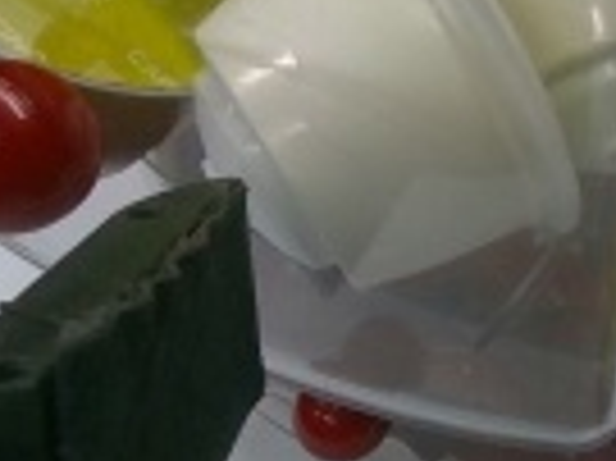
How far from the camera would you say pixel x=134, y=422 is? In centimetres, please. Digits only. 7.6
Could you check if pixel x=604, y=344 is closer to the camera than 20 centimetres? yes
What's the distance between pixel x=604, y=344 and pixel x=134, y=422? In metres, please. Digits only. 0.050
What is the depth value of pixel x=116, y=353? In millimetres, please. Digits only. 73
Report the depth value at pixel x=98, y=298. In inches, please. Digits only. 3.0
